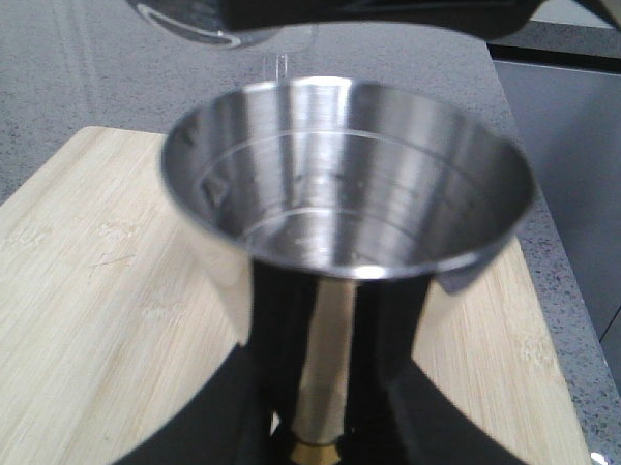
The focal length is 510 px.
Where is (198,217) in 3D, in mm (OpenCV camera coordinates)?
(-21, -3, 98)

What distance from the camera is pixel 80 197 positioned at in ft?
0.929

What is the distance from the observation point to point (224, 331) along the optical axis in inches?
8.60

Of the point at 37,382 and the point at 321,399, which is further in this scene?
the point at 37,382

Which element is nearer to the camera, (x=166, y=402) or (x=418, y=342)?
(x=166, y=402)

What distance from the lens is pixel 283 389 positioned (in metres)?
0.080

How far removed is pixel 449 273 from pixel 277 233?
0.058 m

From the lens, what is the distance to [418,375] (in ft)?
0.280

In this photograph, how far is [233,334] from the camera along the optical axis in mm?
218

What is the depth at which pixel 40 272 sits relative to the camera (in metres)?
0.239

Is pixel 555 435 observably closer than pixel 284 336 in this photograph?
No

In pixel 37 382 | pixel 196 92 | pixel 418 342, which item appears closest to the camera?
pixel 37 382

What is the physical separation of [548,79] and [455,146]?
2.281ft

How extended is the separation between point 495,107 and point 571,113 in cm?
35.9

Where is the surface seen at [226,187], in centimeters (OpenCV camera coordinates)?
(-2.0, -1.1, 11.9)

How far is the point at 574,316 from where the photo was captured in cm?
26.2

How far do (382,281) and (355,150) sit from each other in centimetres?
6.6

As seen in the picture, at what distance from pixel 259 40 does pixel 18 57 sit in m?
0.446

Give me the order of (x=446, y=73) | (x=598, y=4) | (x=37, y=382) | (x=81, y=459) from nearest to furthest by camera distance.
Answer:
1. (x=598, y=4)
2. (x=81, y=459)
3. (x=37, y=382)
4. (x=446, y=73)

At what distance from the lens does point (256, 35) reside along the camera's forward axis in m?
0.118

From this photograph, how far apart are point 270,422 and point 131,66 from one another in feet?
1.512

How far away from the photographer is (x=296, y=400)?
7.8 cm

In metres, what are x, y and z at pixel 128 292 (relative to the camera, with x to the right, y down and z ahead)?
(-0.081, 0.027, 0.232)
